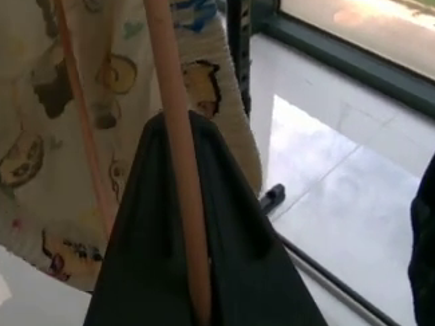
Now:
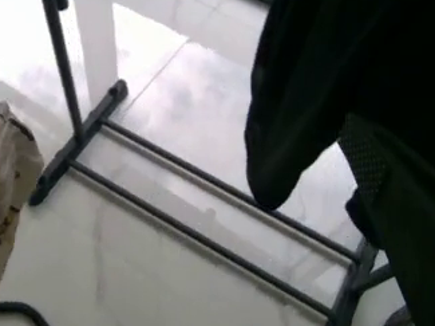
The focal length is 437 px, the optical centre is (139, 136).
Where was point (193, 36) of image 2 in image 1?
[357, 150]
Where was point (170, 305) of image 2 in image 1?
out of view
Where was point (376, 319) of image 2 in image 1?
out of view
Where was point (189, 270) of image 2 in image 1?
out of view
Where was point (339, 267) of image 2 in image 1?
out of view
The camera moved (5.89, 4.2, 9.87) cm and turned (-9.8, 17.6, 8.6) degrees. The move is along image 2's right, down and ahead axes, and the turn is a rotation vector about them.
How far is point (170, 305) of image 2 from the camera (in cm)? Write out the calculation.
In image 1: out of view, so can't triangulate
Depth by eye ≈ 98.8 cm
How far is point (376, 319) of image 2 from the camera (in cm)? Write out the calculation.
In image 1: out of view, so can't triangulate
Depth by eye ≈ 96.9 cm
